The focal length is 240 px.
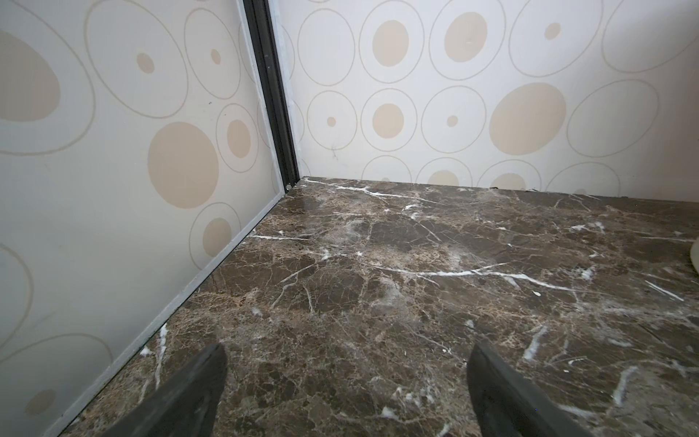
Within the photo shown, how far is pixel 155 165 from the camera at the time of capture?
0.288 m

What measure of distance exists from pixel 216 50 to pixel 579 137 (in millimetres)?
573

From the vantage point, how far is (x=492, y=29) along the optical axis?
35.4 centimetres

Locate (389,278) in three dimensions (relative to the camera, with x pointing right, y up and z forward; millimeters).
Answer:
(48, -63, 276)

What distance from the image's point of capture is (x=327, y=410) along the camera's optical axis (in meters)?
0.179

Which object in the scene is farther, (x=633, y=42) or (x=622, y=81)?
(x=622, y=81)

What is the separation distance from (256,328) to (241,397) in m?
0.056

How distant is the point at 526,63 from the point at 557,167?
0.172 m

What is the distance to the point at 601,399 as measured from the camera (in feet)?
0.565

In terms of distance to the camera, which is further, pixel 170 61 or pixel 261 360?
pixel 170 61

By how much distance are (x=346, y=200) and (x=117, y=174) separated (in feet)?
0.959

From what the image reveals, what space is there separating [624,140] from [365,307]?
0.472 m

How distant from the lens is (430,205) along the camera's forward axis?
390mm

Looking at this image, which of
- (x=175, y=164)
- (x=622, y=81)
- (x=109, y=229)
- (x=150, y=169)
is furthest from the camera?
(x=622, y=81)

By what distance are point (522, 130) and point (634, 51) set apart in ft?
0.467

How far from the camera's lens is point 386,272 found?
28.3 centimetres

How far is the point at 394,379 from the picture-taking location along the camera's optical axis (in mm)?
192

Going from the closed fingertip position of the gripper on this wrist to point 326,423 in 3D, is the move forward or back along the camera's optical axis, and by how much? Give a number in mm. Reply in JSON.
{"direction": "forward", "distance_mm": 78}

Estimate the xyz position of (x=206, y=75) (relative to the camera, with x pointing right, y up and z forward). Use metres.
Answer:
(-0.197, 0.187, 0.343)

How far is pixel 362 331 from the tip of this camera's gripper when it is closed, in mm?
141

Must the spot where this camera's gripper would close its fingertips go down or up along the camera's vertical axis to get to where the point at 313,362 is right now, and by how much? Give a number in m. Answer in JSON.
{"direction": "down", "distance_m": 0.063}

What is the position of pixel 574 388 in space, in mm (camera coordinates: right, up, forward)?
(167, -116, 179)

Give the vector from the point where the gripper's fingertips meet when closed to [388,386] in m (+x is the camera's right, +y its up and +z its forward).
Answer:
(0.033, -0.070, 0.095)

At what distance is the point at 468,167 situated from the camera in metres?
0.456

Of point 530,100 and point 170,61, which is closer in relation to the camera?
point 170,61

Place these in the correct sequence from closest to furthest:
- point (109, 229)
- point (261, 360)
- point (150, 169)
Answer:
point (261, 360)
point (109, 229)
point (150, 169)

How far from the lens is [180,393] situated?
6.9 centimetres
